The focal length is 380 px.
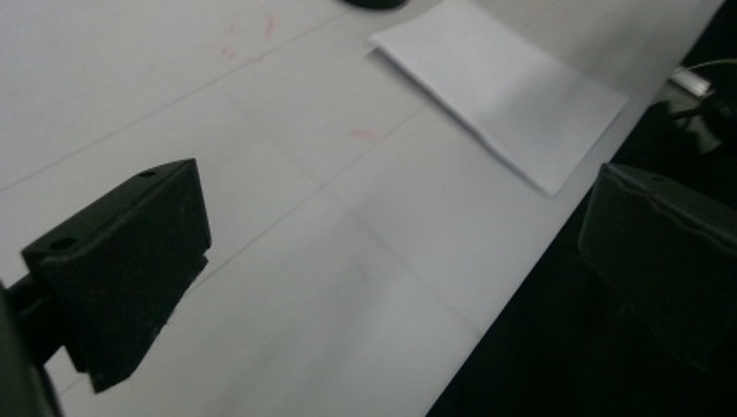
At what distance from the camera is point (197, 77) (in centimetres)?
21.7

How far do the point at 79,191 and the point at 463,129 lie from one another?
8.14 inches

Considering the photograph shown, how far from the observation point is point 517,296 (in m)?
0.20

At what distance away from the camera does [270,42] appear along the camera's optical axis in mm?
239

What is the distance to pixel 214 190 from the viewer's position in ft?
0.61

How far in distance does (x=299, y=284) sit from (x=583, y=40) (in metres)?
0.29

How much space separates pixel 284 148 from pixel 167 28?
11.2 cm

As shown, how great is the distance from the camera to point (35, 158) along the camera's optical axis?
0.583 feet

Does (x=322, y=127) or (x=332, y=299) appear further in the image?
(x=322, y=127)

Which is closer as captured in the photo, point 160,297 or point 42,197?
point 160,297

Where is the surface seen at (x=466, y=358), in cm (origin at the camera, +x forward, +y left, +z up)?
(17.2, -4.5, -6.8)

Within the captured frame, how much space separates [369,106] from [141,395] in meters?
0.18

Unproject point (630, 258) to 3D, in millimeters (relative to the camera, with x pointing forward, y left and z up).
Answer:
(71, -50, -9)

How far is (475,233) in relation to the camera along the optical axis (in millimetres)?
202

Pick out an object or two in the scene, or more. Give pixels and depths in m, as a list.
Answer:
- paper (504,86): 0.255 m

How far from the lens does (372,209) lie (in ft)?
0.65

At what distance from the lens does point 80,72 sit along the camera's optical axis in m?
0.20

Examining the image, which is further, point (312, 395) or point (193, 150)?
point (193, 150)
